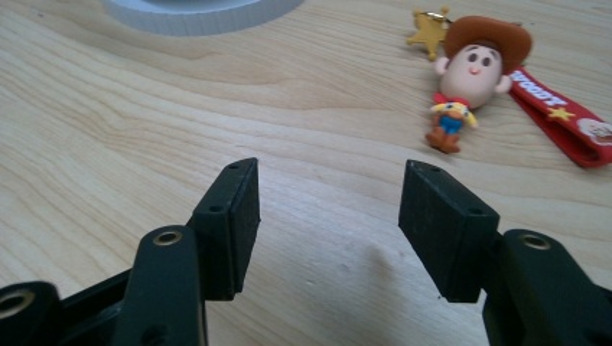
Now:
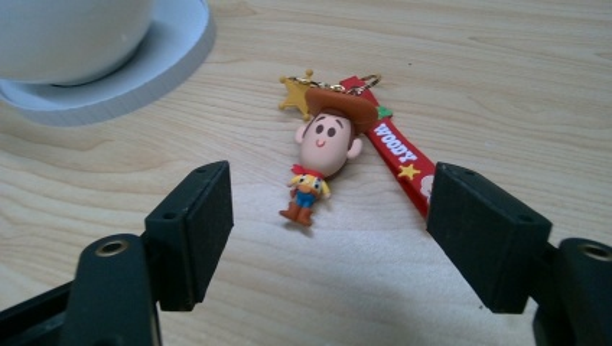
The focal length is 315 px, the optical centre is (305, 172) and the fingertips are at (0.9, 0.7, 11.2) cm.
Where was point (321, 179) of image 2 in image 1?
[468, 109]
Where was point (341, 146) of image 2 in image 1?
[493, 79]
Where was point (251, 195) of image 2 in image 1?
[384, 120]
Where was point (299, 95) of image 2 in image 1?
[430, 32]
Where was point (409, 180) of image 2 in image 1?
[562, 121]
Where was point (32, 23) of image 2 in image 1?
out of view
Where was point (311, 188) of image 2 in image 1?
[461, 114]
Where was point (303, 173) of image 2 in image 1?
[449, 101]
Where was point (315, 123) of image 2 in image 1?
[464, 52]
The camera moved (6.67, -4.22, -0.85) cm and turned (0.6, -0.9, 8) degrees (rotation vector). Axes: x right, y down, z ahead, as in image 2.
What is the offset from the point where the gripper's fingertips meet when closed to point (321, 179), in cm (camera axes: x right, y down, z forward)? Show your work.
Match in image 1: (468, 109)
Lens distortion: small
With the camera's turn undone = (468, 109) rotated by (-0.6, 0.9, -8) degrees = (464, 89)
Disparity in x = 464 - 321 = 143 px
Pixels from centre = 464 - 305 = 159 px
Depth = (focal length * move right - pixels from centre * move ahead) / disparity = (315 * 6.67 - 159 * (-0.85)) / 143 = (2101.05 - (-135.15)) / 143 = 2236.2 / 143 = 15.6 cm
Right of the camera = (x - centre x) * depth / focal length = (321 - 305) * 15.6 / 315 = 0.8 cm
Down from the camera = (y - centre y) * depth / focal length = (179 - 172) * 15.6 / 315 = 0.3 cm
Offset = (right, down, depth) - fingertips = (0.8, 0.3, 15.6) - (0.9, 0.7, 11.2) = (-0.1, -0.4, 4.4) cm
Between the fingers? no
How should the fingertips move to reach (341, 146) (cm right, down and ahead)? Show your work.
Match in image 1: (493, 79)
Lens distortion: small
With the camera's turn undone = (493, 79) rotated by (-0.6, 0.9, -8) degrees = (484, 56)
Disparity in x = 484 - 341 = 143 px
Pixels from centre = 484 - 305 = 179 px
Depth = (focal length * move right - pixels from centre * move ahead) / disparity = (315 * 6.67 - 179 * (-0.85)) / 143 = (2101.05 - (-152.15)) / 143 = 2253.2 / 143 = 15.8 cm
Right of the camera = (x - centre x) * depth / focal length = (341 - 305) * 15.8 / 315 = 1.8 cm
Down from the camera = (y - centre y) * depth / focal length = (146 - 172) * 15.8 / 315 = -1.3 cm
Offset = (right, down, depth) - fingertips = (1.8, -1.3, 15.8) - (0.9, 0.7, 11.2) = (0.9, -2.0, 4.6) cm
Between the fingers? no
